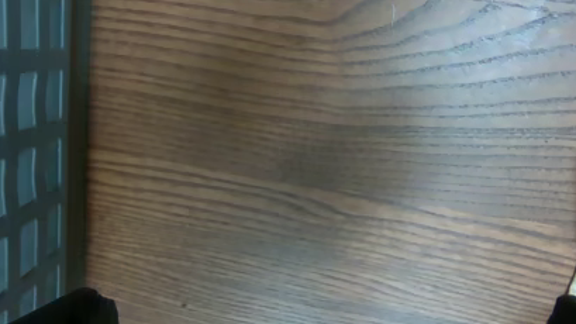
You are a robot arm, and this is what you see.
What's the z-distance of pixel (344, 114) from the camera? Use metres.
It's roughly 0.270 metres from the lens.

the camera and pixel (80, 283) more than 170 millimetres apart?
Yes

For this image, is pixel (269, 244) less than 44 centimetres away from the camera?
Yes

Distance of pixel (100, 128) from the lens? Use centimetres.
Looks like 29.8 centimetres.

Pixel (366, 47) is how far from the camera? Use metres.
About 0.259 metres from the camera.

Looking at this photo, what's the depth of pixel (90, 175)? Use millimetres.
About 307 millimetres from the camera.

